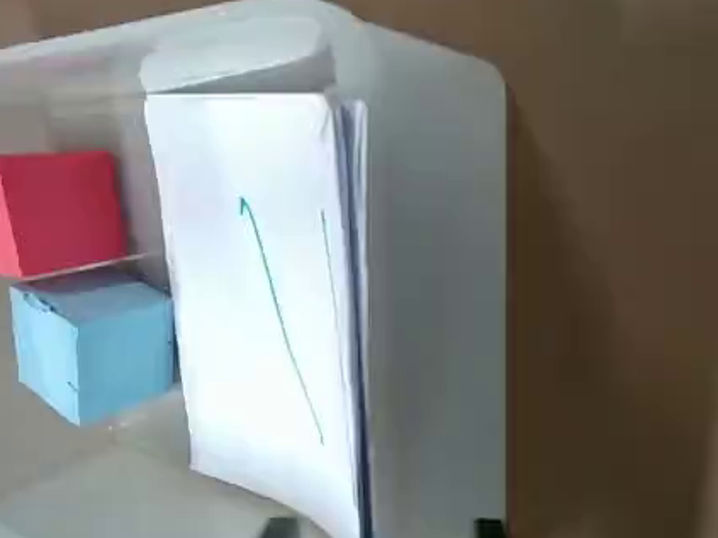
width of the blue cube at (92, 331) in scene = 8 centimetres
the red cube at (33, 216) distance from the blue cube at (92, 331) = 7 centimetres
